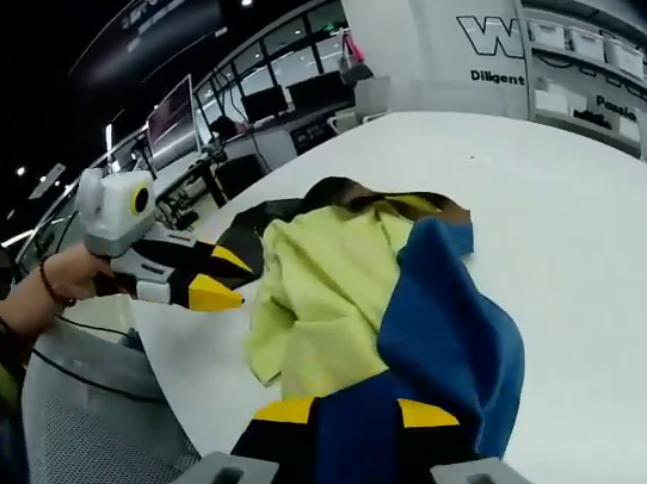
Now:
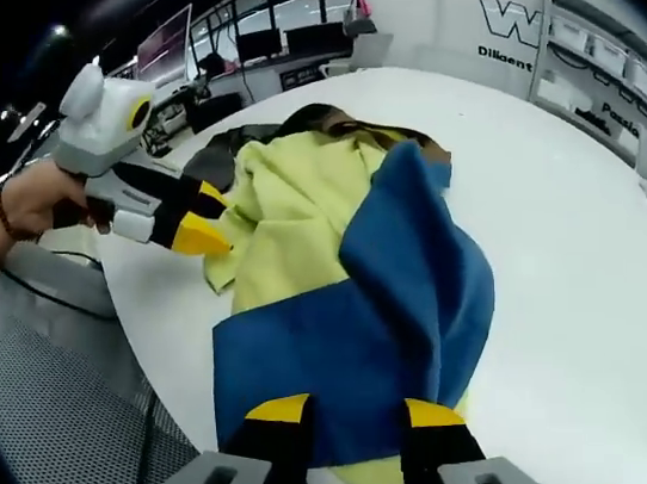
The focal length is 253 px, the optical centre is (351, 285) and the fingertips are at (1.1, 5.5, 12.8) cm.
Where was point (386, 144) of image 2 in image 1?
[406, 212]
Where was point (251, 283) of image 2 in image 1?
[297, 380]
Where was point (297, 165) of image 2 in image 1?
[323, 245]
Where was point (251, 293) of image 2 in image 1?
[295, 389]
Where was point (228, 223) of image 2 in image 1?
[265, 315]
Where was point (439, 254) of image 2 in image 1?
[471, 332]
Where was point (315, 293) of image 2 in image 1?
[358, 386]
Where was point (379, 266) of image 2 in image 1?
[415, 354]
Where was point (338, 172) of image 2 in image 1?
[364, 251]
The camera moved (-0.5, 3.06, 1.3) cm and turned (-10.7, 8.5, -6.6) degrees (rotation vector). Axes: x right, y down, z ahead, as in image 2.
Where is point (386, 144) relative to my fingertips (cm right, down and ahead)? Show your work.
Same point in image 1: (406, 212)
Lens distortion: too large to triangulate
Depth by eye: about 27.0 cm
Right of the camera: about 4.2 cm
Down from the camera: about -17.0 cm
Offset = (right, down, depth) - fingertips = (4.2, -17.0, 27.0) - (1.1, 5.5, 12.8) = (3.1, -22.5, 14.2) cm
If I closed now, would that point be between the fingertips? no
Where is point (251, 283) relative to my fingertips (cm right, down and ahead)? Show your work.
Same point in image 1: (297, 380)
Lens distortion: too large to triangulate
Depth by eye: about 15.2 cm
Right of the camera: about -6.4 cm
Down from the camera: about -0.1 cm
Offset = (right, down, depth) - fingertips = (-6.4, -0.1, 15.2) - (1.1, 5.5, 12.8) = (-7.5, -5.6, 2.4) cm
If I closed now, would that point be between the fingertips? no
